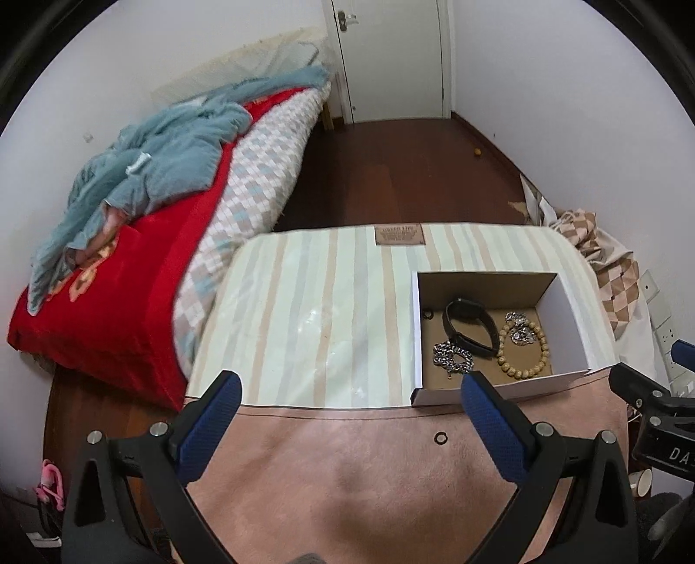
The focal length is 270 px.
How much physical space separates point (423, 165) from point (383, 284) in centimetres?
131.9

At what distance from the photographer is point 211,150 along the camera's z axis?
0.550m

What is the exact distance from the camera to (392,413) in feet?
0.827

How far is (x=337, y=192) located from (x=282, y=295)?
1062 mm

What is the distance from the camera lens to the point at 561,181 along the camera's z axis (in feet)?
2.681

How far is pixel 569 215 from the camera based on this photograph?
0.668 metres

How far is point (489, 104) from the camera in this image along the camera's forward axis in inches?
47.36

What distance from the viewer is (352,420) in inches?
9.95

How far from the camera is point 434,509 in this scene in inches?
7.27

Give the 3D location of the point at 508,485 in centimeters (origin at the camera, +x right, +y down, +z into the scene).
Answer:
(16.1, 19.4, 18.1)

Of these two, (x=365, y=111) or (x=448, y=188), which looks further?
(x=365, y=111)

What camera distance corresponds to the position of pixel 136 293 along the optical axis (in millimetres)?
328

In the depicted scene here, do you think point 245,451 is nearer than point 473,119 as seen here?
Yes

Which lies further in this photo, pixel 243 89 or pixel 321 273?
pixel 243 89

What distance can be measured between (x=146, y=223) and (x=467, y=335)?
67.6cm

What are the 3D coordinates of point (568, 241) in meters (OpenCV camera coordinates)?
(0.375, -0.091, 0.337)

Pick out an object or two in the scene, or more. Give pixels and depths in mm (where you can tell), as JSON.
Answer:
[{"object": "white door", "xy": [391, 57]}, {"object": "black watch", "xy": [471, 328], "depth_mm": 291}, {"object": "open cardboard box", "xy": [574, 321], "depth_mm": 204}, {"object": "wooden bead bracelet", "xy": [528, 352]}, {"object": "bed", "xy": [130, 243], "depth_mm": 427}, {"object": "small ring", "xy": [428, 313]}]

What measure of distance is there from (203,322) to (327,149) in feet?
5.477
